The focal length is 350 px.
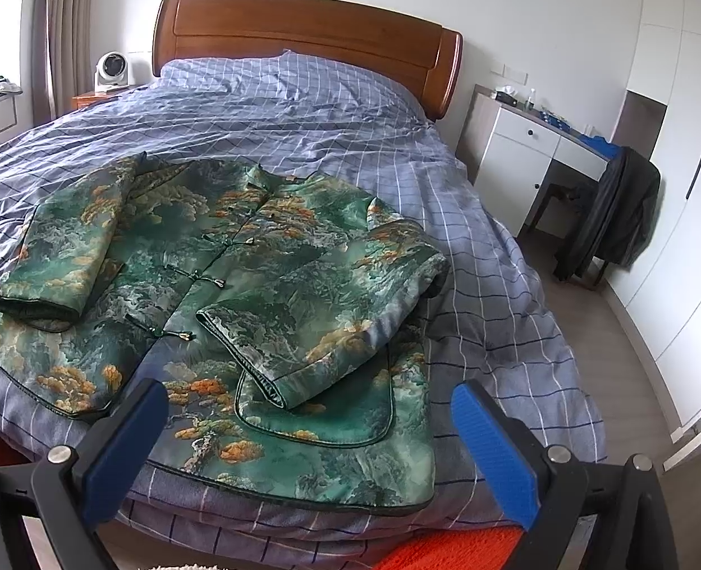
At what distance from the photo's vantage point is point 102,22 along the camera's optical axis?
1373mm

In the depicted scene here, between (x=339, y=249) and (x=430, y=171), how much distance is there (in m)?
0.602

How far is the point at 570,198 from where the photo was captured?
1712 mm

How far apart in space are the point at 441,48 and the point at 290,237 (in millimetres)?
1742

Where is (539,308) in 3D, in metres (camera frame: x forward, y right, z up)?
(0.511, 0.315, -0.039)

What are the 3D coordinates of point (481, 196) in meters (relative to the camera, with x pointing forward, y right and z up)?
(1.748, 0.723, 0.475)

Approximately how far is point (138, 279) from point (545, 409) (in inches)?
19.81

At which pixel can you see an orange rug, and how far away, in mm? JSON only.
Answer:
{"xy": [427, 564], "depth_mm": 253}

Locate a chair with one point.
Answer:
(612, 222)

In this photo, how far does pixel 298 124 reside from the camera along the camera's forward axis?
3.481 ft

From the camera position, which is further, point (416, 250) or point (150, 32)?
point (150, 32)

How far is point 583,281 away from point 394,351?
2.068 meters

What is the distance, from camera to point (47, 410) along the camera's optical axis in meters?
0.204

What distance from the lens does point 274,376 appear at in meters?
0.272

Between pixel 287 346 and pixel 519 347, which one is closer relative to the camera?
pixel 287 346

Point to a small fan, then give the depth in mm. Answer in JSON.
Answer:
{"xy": [110, 70], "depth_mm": 1494}

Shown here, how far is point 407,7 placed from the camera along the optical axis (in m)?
1.477

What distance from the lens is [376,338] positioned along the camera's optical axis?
330mm

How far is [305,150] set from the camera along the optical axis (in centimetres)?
87.4

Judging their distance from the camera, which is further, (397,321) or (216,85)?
(216,85)
